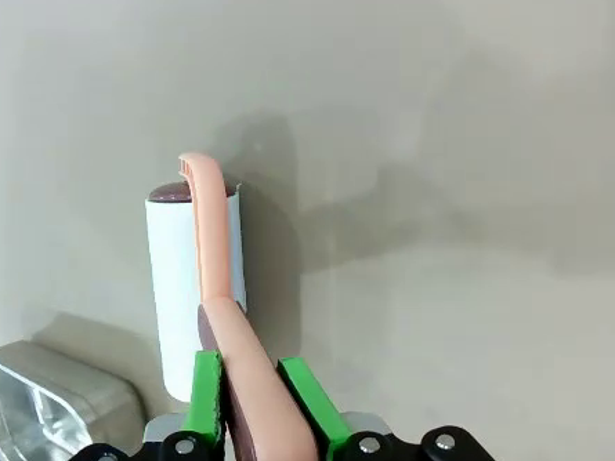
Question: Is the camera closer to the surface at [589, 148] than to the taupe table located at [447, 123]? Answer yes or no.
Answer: yes

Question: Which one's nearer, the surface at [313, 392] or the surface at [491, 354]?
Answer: the surface at [313, 392]

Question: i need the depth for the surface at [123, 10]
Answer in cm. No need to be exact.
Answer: 26 cm

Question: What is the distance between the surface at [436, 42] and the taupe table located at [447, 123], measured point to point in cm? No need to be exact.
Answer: 3 cm

